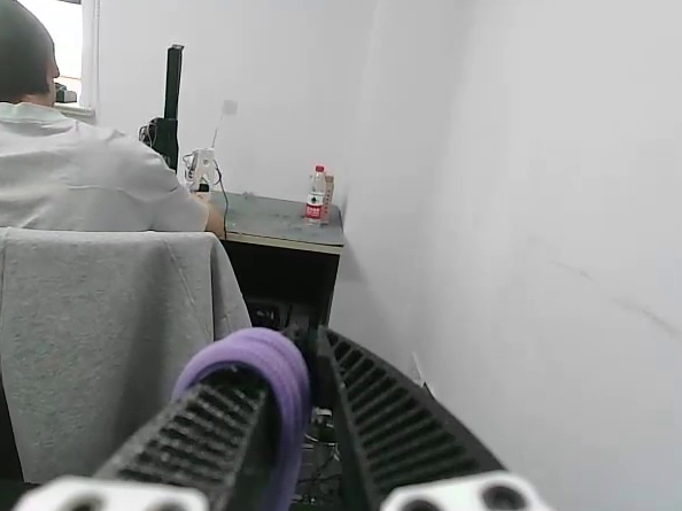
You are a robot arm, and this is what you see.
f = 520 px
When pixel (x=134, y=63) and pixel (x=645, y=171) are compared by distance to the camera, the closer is pixel (x=645, y=171).
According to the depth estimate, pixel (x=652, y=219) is 67.9 cm from the camera.
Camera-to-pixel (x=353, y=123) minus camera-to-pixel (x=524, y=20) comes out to 75.8 cm.
